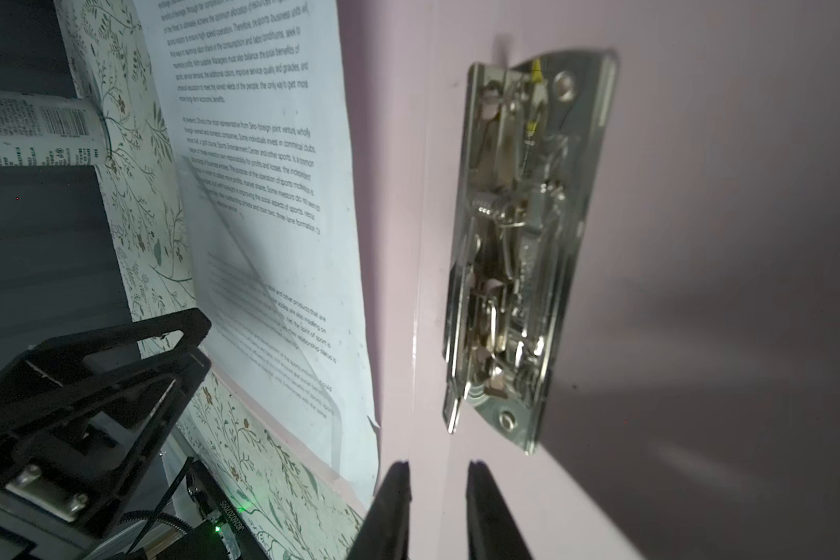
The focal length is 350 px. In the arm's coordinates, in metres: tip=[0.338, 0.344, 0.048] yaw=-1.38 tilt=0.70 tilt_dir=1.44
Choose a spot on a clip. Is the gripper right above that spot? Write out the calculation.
Clip: at (520, 236)
Going straight down, the gripper lands at: (493, 421)
Gap right in the image ≈ 0.008 m
Gap up in the image ≈ 0.059 m
Image right, in the arm's axes = (cos(yaw), sin(yaw)) = (cos(-1.38), sin(-1.38)) = (0.190, -0.982)
Image up, in the arm's axes = (-sin(yaw), cos(yaw)) = (0.982, 0.190)
Move = gap right × image right + gap up × image up = 0.008 × (0.190, -0.982) + 0.059 × (0.982, 0.190) = (0.059, 0.003) m
Goal = tip + move = (0.338, 0.344) + (0.059, 0.003) = (0.397, 0.347) m
Length of the move = √(0.059² + 0.003²) = 0.059 m
Lined up (within 0.02 m)? 0.059 ≥ 0.02, so no
